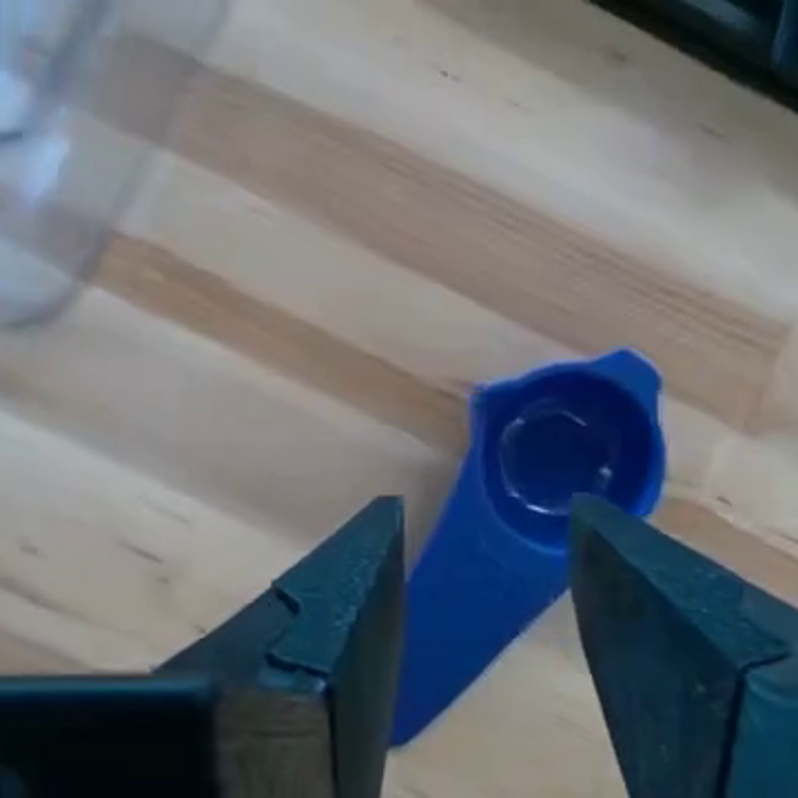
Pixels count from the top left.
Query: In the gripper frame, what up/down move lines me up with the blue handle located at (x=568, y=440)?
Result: down by 2.7 centimetres
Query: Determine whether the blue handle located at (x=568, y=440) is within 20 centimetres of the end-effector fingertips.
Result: yes
